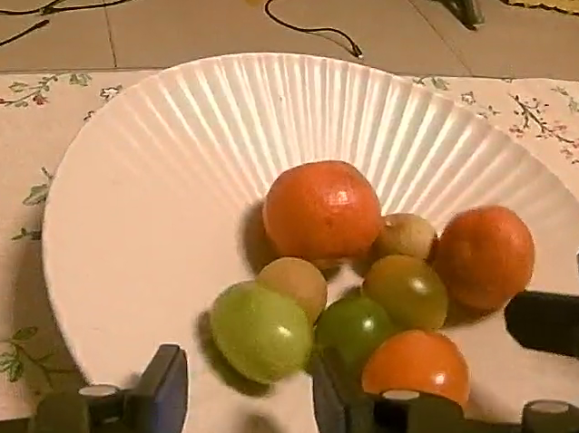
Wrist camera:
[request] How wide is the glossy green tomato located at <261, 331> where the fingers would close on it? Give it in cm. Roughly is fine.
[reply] 3 centimetres
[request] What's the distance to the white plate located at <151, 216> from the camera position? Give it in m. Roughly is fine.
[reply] 0.23 metres
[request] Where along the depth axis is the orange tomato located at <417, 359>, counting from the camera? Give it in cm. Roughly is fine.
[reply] 18 centimetres
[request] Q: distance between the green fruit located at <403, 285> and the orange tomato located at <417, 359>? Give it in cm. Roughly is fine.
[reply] 4 centimetres
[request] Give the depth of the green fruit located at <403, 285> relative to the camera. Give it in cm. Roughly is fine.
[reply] 22 centimetres
